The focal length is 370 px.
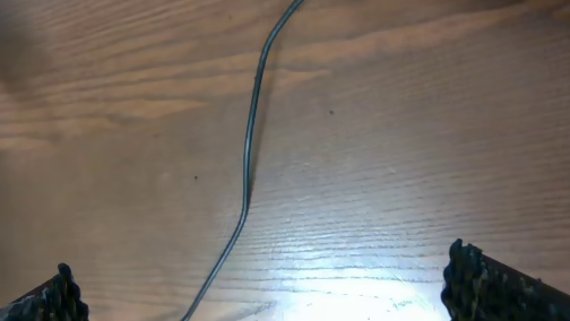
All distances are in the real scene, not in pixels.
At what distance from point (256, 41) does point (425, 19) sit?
0.12 metres

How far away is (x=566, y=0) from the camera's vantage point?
0.24 metres

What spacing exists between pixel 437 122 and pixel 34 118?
14.79 inches

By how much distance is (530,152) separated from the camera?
25.4cm

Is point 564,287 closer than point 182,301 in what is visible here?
Yes

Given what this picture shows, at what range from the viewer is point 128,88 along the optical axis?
1.060ft

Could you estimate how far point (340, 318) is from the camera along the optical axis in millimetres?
301

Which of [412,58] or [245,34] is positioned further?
[245,34]

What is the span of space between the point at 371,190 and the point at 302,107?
0.08m

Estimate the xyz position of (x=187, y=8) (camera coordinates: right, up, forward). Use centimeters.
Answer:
(-8.2, 12.7, 30.0)

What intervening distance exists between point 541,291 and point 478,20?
0.23 meters

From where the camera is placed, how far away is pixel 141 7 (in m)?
0.31

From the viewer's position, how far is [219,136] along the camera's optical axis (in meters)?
0.31

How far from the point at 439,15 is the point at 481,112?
7.1 cm

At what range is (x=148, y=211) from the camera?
33.4 cm

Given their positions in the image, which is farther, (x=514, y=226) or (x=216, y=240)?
(x=216, y=240)

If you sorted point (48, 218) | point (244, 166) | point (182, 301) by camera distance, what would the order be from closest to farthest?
point (244, 166), point (182, 301), point (48, 218)

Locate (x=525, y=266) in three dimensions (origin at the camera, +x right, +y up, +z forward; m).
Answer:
(0.162, -0.072, 0.263)

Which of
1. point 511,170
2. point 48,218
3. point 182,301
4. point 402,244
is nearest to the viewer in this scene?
point 511,170

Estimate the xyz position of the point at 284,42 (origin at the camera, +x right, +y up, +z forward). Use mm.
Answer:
(-1, 91, 284)

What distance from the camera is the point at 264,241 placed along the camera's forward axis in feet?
1.01

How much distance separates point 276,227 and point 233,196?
45mm

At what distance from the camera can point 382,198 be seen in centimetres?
28.1
